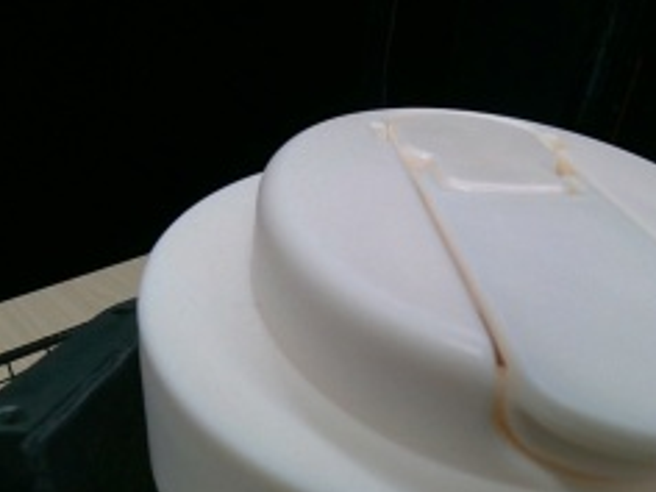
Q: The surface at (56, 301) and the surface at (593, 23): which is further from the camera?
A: The surface at (593, 23)
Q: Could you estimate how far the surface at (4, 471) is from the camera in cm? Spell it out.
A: Six centimetres
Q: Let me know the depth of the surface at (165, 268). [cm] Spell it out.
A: Eight centimetres
